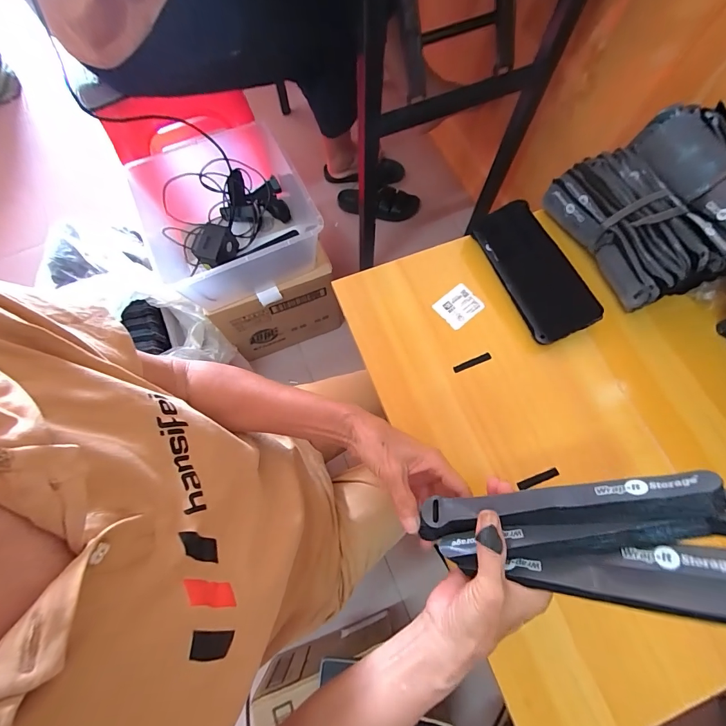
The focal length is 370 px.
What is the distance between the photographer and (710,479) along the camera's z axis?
0.741 feet

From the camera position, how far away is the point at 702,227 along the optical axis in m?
0.457

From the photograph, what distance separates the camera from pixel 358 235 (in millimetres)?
1213

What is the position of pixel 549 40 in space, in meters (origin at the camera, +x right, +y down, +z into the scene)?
(0.328, -0.567, 0.644)

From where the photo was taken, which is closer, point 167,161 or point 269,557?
point 269,557

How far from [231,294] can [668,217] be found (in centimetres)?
70.6

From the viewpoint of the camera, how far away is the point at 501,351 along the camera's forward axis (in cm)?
49.8

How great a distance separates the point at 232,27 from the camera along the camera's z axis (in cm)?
75.6

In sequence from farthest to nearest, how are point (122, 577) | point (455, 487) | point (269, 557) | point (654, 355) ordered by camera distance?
point (654, 355), point (455, 487), point (269, 557), point (122, 577)

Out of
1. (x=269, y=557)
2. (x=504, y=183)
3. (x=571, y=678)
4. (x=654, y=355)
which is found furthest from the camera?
(x=504, y=183)

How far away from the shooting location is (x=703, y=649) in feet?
1.238

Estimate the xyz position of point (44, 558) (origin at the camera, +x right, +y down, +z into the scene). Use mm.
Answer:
(-141, 87, 162)

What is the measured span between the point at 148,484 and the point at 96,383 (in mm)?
74

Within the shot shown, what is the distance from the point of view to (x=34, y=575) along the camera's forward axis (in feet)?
0.512

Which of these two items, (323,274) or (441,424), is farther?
(323,274)

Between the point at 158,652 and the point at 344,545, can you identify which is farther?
the point at 344,545

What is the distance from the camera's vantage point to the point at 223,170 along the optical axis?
2.476 ft

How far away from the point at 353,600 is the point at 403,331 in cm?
68.5

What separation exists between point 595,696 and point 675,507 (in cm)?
29.7

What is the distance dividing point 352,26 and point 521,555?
3.112 feet

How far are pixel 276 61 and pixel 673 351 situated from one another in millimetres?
976

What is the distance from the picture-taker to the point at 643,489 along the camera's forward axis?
243 mm

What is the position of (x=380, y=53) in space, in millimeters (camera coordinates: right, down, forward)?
(42, -756, 894)
